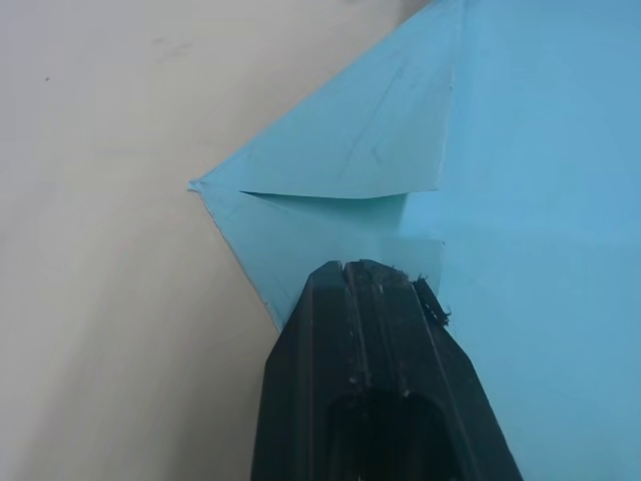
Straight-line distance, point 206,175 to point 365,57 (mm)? about 66 mm
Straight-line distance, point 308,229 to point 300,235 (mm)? about 3 mm
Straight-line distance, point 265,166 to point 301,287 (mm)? about 40 mm
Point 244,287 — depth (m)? about 0.102 m
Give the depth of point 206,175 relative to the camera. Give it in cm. about 11.5 cm
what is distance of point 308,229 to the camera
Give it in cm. about 10.2 cm
